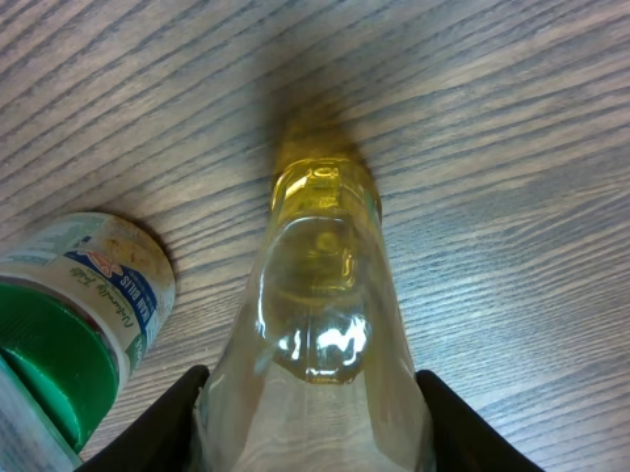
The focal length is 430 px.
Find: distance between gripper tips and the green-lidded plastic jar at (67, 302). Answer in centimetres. 9.2
